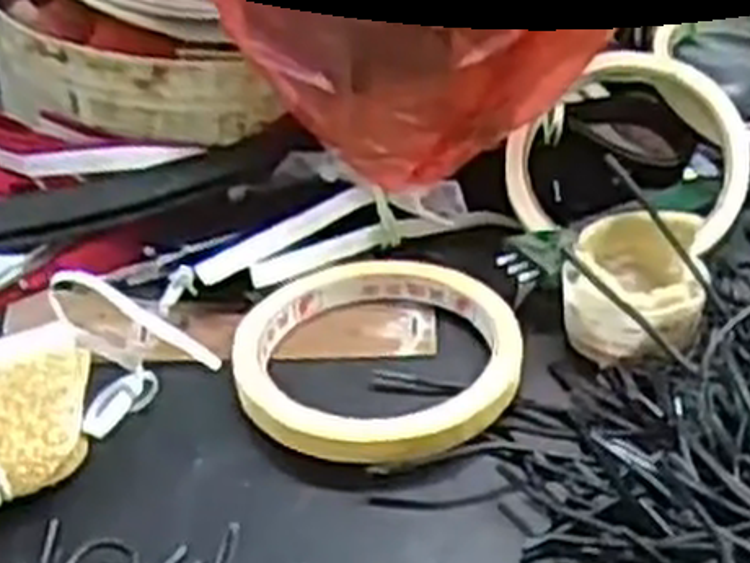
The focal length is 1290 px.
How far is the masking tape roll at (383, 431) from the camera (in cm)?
43.0
